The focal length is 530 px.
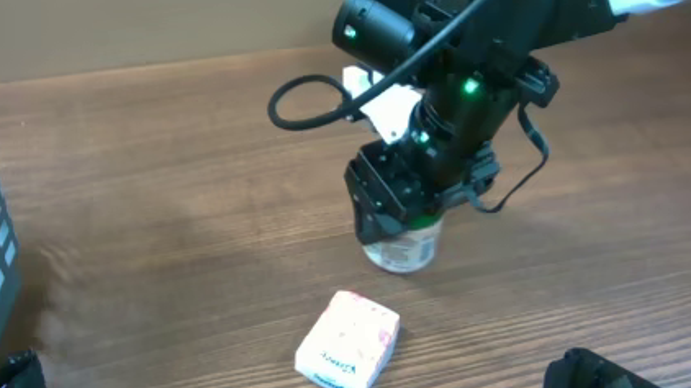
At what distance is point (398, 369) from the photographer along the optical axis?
1.365 feet

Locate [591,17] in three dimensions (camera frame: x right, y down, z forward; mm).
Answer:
(122, -88, 272)

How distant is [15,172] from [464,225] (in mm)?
485

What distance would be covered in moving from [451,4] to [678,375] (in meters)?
0.337

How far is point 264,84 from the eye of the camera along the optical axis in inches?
28.04

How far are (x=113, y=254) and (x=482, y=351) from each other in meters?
0.336

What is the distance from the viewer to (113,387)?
38.7cm

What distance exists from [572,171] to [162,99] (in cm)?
50.5

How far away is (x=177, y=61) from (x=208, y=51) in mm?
47

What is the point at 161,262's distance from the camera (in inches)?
18.81

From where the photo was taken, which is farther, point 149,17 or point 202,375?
point 149,17

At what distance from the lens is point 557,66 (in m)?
0.785

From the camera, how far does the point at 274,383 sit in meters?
0.399

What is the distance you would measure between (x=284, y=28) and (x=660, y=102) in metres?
0.521

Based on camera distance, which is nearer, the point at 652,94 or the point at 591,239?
the point at 591,239

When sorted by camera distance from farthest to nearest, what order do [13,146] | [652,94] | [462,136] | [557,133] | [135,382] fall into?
[652,94], [557,133], [13,146], [135,382], [462,136]

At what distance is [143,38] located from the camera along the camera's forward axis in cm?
71.8

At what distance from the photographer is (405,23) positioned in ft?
1.102

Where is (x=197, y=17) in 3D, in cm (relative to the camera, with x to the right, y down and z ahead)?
(-20.7, -24.6, 72.2)

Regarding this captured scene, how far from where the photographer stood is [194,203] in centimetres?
53.7

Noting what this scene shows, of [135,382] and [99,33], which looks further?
[99,33]

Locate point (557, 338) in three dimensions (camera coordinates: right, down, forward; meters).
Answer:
(0.171, 0.117, 0.446)

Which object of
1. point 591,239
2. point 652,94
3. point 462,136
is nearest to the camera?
point 462,136
